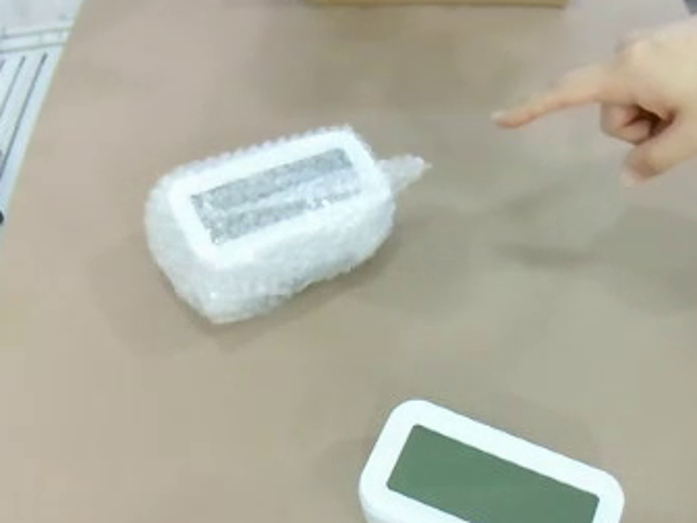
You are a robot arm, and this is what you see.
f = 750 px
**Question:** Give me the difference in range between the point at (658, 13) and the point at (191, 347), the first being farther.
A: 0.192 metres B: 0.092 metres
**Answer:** A

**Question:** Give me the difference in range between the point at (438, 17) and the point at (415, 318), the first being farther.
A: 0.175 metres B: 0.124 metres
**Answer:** A

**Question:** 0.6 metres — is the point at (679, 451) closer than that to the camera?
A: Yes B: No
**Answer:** A

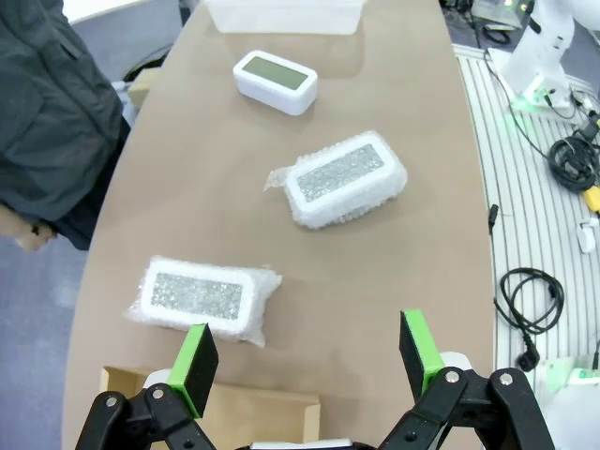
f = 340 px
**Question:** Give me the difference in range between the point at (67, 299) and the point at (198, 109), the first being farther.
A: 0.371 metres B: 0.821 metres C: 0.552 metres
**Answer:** B

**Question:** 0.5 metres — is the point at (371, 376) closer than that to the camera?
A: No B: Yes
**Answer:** B

